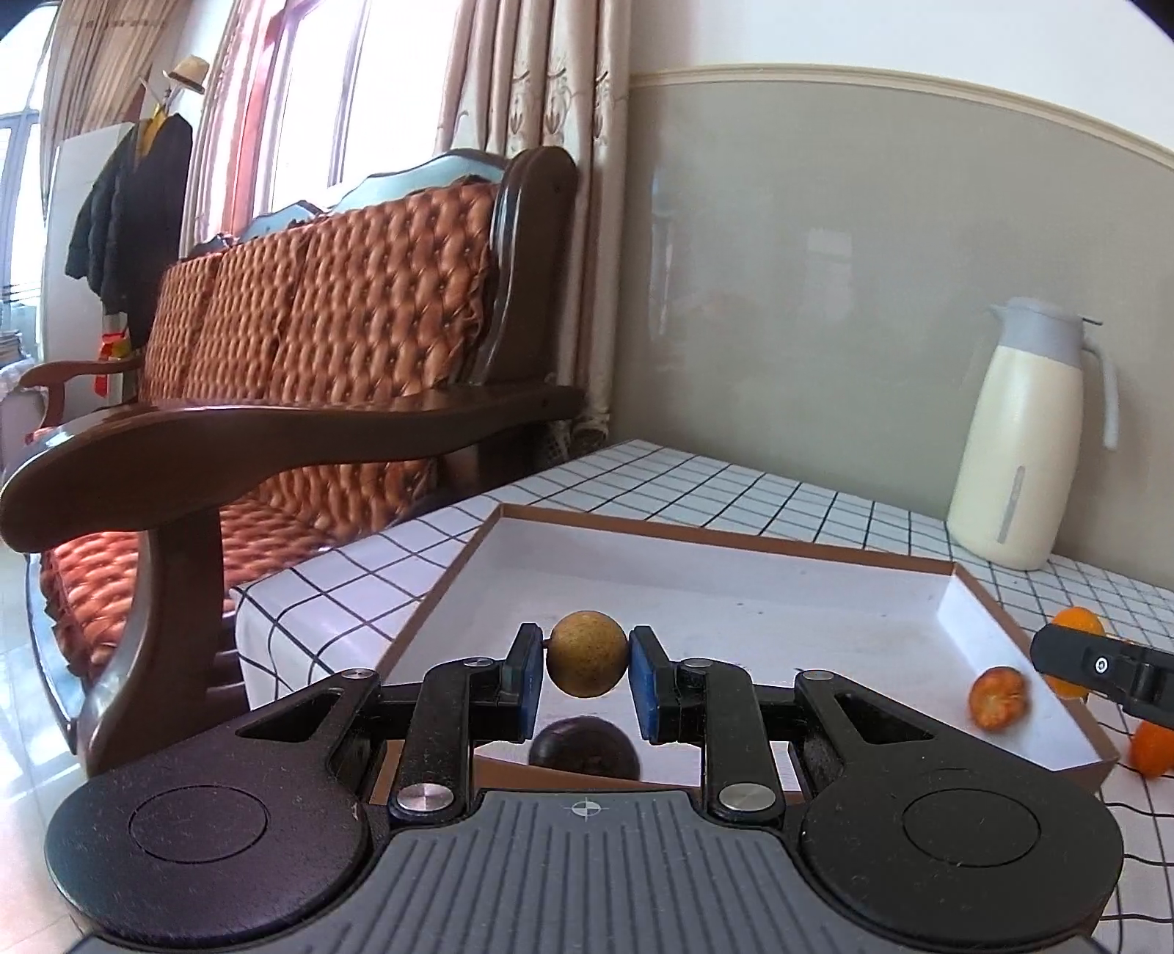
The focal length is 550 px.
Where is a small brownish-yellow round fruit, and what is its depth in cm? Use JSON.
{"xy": [588, 643], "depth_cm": 13.9}
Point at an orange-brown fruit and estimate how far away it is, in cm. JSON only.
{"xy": [1000, 690], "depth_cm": 22.1}
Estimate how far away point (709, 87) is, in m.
0.588
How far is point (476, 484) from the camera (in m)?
0.642
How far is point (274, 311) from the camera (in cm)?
88.7
